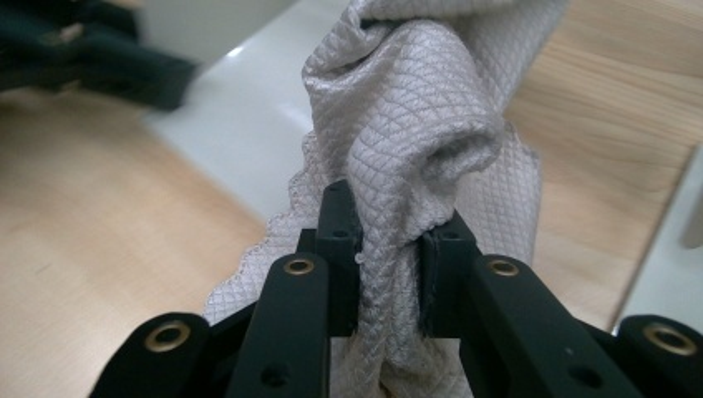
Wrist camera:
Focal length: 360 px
**What's the distance to point [305, 284] from the camera position?**
Approximately 6.6cm.

**Can you tell how far the bunched grey cloth at [423, 131] is from the camera?**
Approximately 7.7cm.

**How far away from the viewer does point [227, 179] sit?**
Approximately 14.2cm.

**Is it the case that point [216, 367] lies farther from the camera than point [209, 33]?**
No.

**How far off is point [612, 179] from whoever took this picture?**
Approximately 14.2cm.

